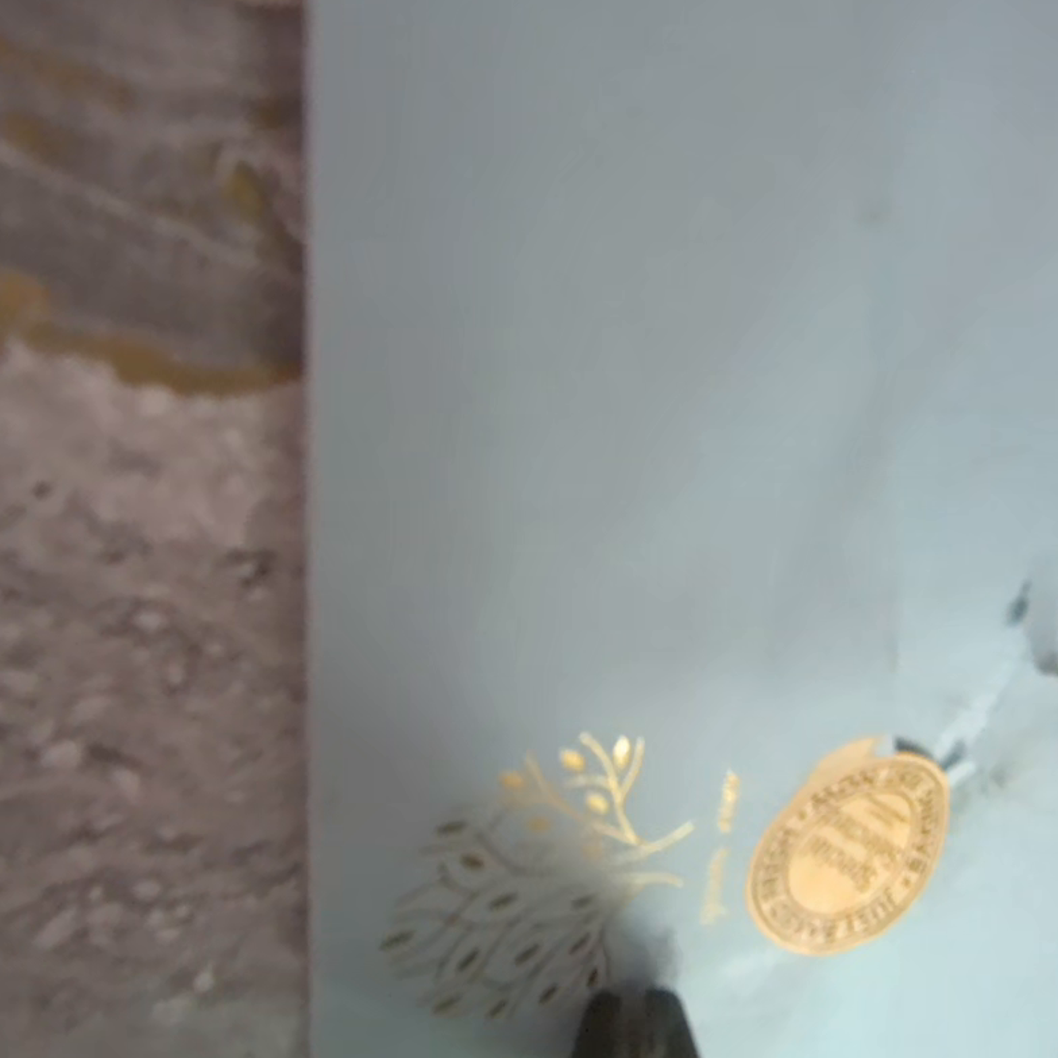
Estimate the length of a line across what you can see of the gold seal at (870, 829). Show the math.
Physical span ≈ 2.6 cm
Endpoints: (776, 943), (928, 760)
Span in the image = sqrt((928 - 776)^2 + (943 - 760)^2) = 238 px
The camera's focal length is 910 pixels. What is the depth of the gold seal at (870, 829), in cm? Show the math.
Distance from the camera = focal length * physical span / span in the image = 910 * 2.6 / 238 = 9.9 cm
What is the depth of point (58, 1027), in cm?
7.1
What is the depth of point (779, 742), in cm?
8.9
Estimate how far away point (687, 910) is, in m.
0.093
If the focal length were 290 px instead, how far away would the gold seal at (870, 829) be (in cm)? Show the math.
Distance from the camera = focal length * physical span / span in the image = 290 * 2.6 / 238 = 3.2 cm
